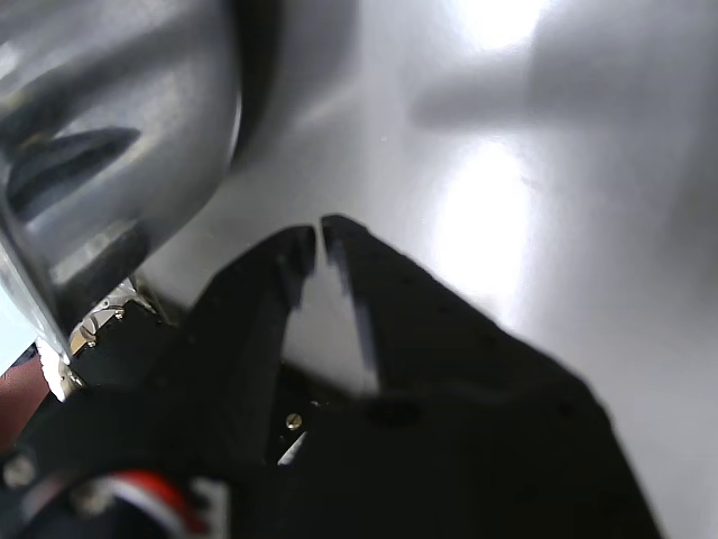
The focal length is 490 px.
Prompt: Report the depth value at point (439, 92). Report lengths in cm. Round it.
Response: 12 cm

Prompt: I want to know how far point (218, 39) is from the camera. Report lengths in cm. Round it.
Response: 12 cm

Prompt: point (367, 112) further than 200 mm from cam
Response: nope

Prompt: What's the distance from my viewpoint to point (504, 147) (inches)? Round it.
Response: 5 in

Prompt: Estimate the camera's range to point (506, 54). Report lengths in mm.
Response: 101 mm

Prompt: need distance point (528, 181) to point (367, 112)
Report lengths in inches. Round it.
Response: 2 in

